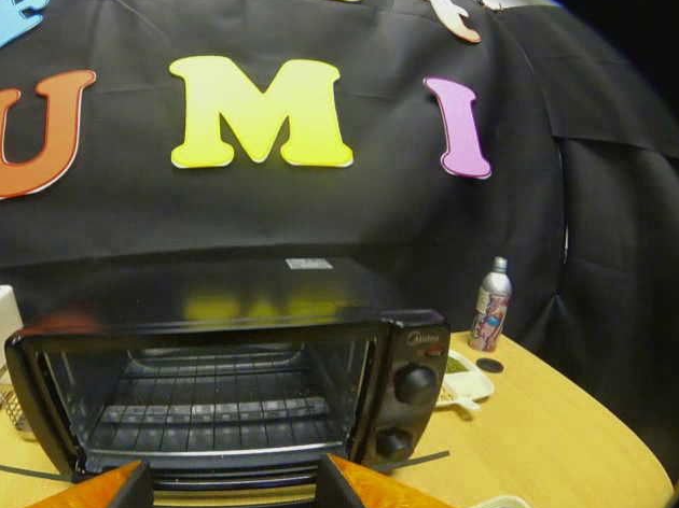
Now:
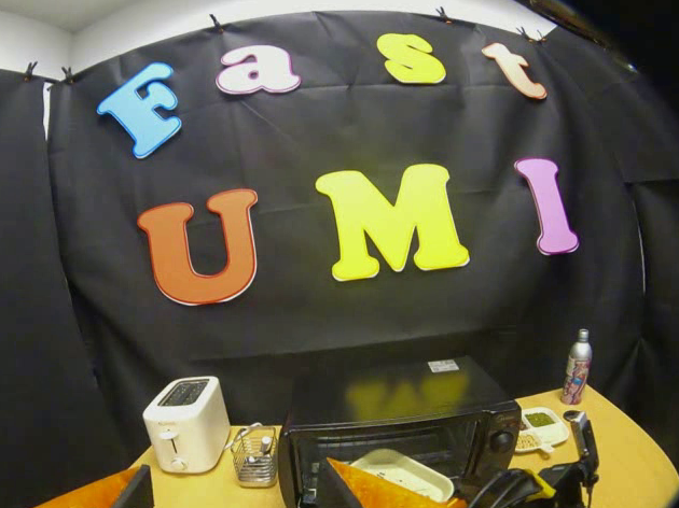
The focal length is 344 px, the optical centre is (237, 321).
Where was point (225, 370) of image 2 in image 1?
[29, 280]
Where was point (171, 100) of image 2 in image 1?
[43, 2]
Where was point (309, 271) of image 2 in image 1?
[144, 157]
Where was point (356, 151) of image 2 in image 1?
[231, 40]
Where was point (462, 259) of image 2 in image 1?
[344, 159]
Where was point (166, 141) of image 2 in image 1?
[19, 36]
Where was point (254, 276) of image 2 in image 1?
[73, 160]
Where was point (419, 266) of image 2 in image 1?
[287, 159]
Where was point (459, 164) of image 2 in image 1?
[356, 69]
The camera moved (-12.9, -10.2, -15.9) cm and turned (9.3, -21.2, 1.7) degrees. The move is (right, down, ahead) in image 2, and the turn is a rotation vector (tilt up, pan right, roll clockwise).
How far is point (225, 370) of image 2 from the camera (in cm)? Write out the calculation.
Match in image 1: (29, 280)
Lens distortion: too large to triangulate
Estimated depth ≈ 80.1 cm
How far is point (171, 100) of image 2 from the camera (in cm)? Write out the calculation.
Match in image 1: (43, 2)
Lens distortion: too large to triangulate
Estimated depth ≈ 75.0 cm
